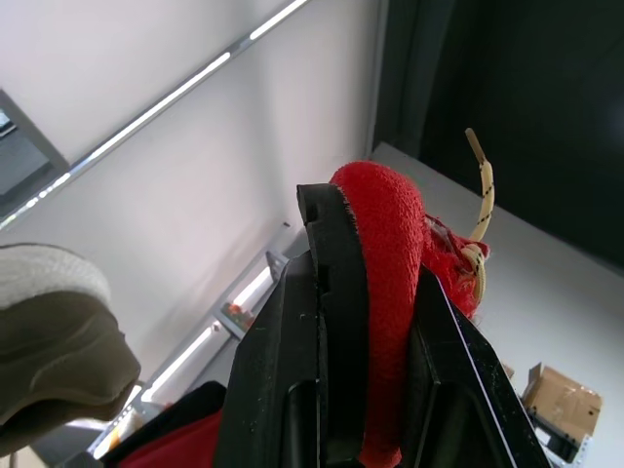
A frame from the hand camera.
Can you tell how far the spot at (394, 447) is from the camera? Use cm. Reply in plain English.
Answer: The depth of the spot at (394, 447) is 7.4 centimeters.
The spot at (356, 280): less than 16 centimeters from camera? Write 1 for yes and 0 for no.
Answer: 1
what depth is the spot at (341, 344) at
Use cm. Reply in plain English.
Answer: The spot at (341, 344) lies at roughly 6.9 centimeters from the camera.
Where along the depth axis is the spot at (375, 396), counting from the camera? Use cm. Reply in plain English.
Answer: The spot at (375, 396) sits 7.1 centimeters from the camera.
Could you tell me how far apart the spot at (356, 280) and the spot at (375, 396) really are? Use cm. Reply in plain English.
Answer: Measured in 3D, the distance from the spot at (356, 280) to the spot at (375, 396) is 2.2 centimeters.
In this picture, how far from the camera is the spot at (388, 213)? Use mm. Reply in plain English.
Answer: Relative to the camera, the spot at (388, 213) sits at a depth of 77 millimeters.
